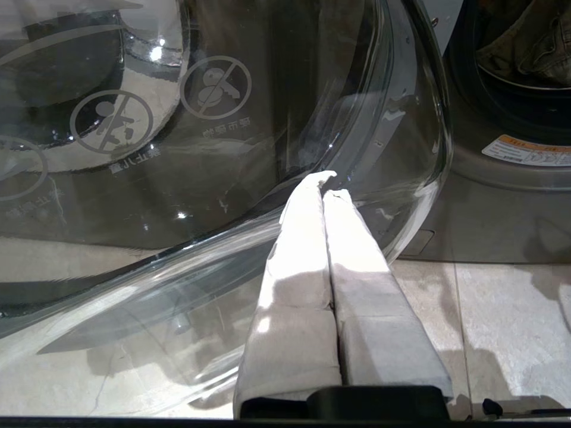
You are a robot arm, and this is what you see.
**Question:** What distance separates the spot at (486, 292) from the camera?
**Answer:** I'd estimate 775 millimeters.

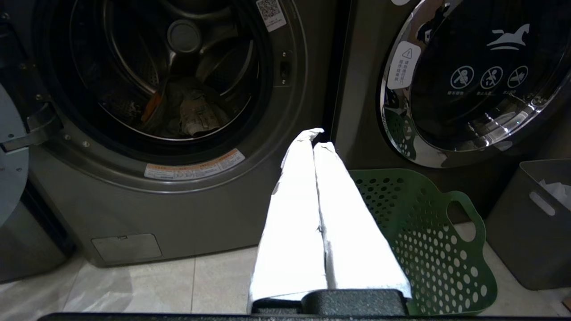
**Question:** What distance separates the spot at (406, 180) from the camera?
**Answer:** I'd estimate 797 millimeters.

